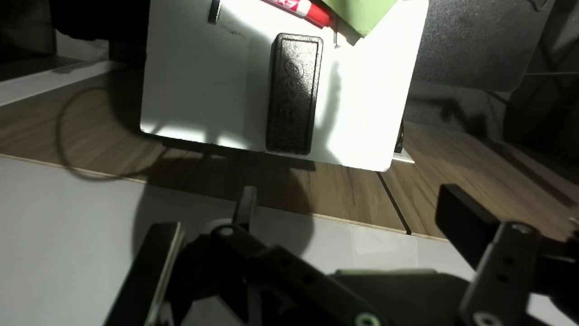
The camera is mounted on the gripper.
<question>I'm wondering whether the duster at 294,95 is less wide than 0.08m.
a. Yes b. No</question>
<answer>a.</answer>
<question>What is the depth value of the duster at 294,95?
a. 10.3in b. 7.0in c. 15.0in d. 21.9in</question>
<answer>c.</answer>
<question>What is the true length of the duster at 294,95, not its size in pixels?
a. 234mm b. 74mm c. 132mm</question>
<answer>c.</answer>
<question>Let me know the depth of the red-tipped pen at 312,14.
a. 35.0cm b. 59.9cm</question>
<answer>a.</answer>
